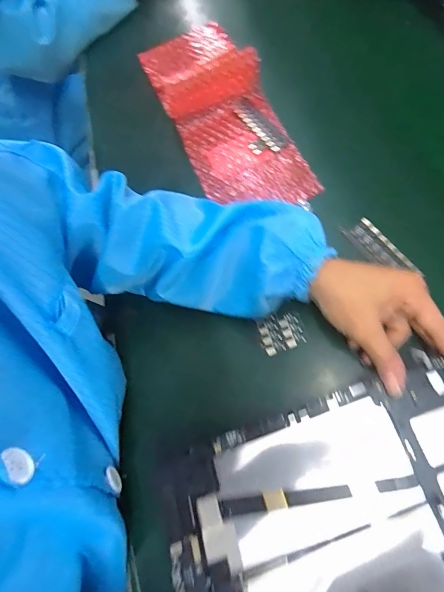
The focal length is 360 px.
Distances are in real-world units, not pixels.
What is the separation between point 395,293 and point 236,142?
27.7 cm

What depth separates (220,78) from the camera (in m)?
0.42

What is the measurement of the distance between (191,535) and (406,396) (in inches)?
7.29

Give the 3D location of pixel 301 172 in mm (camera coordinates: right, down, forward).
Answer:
(90, -141, 390)

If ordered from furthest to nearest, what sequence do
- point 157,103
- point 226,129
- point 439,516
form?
point 157,103, point 226,129, point 439,516

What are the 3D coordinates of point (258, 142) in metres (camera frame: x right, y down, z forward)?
(0.045, -0.185, 0.417)

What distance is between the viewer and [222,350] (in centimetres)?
34.9

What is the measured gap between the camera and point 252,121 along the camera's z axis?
0.43 meters

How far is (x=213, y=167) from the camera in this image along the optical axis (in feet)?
1.39

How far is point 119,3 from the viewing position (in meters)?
0.57

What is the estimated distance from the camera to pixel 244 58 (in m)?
0.41

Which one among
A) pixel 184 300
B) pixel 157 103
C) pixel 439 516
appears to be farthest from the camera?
pixel 157 103

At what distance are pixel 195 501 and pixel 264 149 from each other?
0.35 meters

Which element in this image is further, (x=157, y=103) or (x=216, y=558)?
(x=157, y=103)

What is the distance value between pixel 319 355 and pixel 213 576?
0.567ft

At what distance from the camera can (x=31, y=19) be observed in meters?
0.52

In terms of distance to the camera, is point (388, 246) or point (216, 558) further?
point (388, 246)

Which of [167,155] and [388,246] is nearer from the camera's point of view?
[388,246]

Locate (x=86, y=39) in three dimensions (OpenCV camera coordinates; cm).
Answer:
(-21.6, -41.5, 57.9)

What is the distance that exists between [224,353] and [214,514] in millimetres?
125

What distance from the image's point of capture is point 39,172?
11.23 inches

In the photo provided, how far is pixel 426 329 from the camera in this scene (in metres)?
0.26
